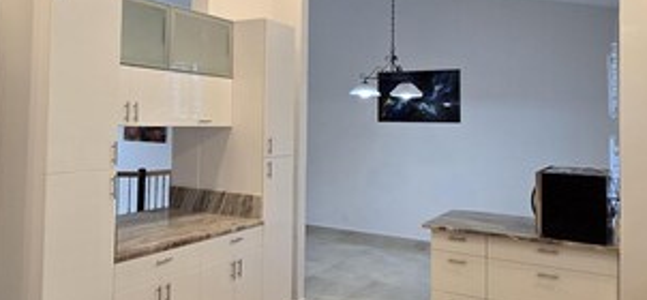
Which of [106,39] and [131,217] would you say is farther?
[131,217]

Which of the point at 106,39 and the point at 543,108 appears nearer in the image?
the point at 106,39

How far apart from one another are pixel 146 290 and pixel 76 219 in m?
0.63

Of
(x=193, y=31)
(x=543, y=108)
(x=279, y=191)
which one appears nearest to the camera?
(x=193, y=31)

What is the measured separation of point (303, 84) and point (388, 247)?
145 inches

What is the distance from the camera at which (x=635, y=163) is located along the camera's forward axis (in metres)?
3.88

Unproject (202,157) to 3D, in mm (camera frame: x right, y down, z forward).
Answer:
(-890, 53, 4287)

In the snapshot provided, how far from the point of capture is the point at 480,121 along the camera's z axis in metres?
7.55

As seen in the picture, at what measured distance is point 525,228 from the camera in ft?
14.4

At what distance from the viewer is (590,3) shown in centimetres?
691

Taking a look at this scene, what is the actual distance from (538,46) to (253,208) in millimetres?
4514

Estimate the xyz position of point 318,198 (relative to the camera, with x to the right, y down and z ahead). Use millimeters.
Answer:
(-133, 658, 8644)

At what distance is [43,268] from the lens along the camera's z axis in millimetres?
2434

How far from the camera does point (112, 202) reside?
2839 millimetres

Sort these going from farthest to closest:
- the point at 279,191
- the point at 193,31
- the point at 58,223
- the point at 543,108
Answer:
the point at 543,108 → the point at 279,191 → the point at 193,31 → the point at 58,223

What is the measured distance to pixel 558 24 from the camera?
7.14 m

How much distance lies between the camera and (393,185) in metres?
8.11

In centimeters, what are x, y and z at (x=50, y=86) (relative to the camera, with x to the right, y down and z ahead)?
(-119, -27, 244)

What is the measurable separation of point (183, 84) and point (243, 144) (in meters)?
0.72

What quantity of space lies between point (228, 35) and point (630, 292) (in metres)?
2.85

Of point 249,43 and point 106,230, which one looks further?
point 249,43

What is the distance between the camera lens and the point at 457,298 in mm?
4361

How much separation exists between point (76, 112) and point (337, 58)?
6059mm
